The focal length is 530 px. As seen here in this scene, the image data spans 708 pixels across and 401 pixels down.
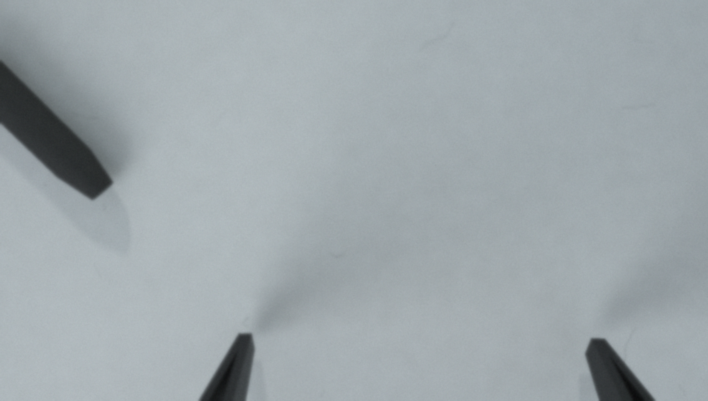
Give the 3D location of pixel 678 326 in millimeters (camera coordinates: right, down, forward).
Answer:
(67, 26, 110)

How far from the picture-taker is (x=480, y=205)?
102 mm

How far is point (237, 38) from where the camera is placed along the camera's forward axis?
9.4cm

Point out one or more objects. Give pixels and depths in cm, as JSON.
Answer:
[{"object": "plug", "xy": [49, 137], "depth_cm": 9.2}]

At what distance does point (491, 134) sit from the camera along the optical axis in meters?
0.098

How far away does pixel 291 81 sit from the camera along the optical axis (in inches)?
3.77

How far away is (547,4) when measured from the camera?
9.1cm

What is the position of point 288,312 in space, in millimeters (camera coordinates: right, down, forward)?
(-14, 23, 110)

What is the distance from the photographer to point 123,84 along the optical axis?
96 mm

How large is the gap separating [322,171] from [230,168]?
0.057 ft

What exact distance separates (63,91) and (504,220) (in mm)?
86

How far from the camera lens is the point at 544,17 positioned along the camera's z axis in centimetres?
9.2

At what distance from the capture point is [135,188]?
10.2cm

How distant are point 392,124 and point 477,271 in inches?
1.35

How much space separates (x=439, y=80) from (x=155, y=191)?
0.189 ft
